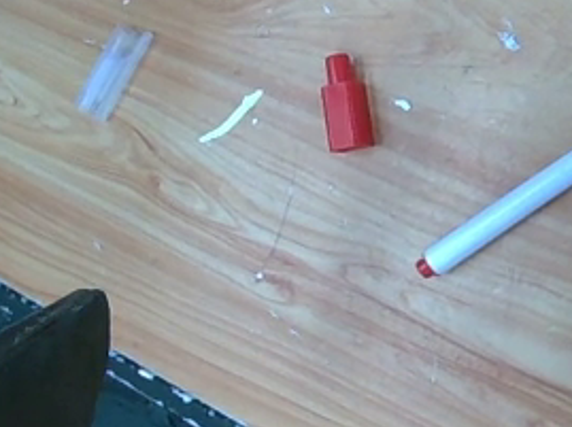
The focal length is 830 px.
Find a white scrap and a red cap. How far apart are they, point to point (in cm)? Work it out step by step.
White scrap: pixel (251, 98), depth ≈ 31.7 cm
Red cap: pixel (343, 94), depth ≈ 28.8 cm
Gap across the image ≈ 3.6 cm
Depth gap = 31.7 - 28.8 = 2.9 cm
Total distance = √(gap across the image² + depth gap²) = √(3.6² + 2.9²) = 4.6 cm
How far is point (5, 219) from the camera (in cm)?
37.6
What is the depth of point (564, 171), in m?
0.259
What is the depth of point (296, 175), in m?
0.309
